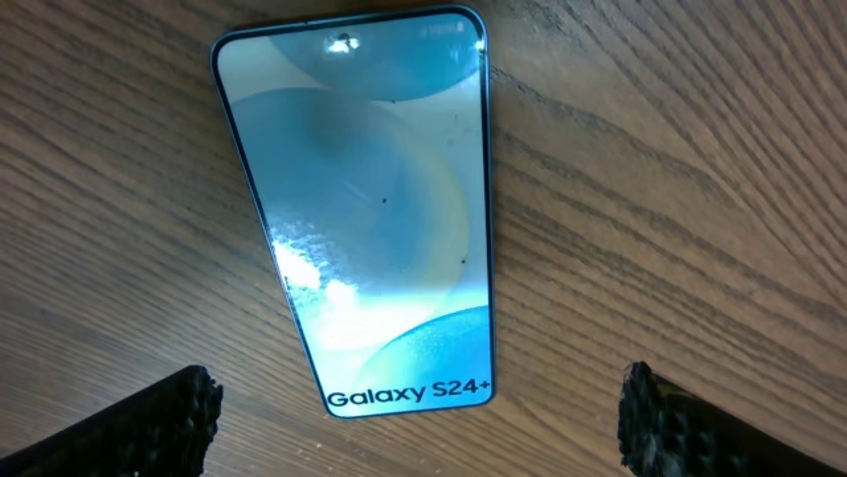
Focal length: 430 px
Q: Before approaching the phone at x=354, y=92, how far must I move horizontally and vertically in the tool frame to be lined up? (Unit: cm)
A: Move the gripper 1.9 cm to the left and 5.6 cm up.
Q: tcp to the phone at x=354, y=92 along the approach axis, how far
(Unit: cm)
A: Approximately 5.5 cm.
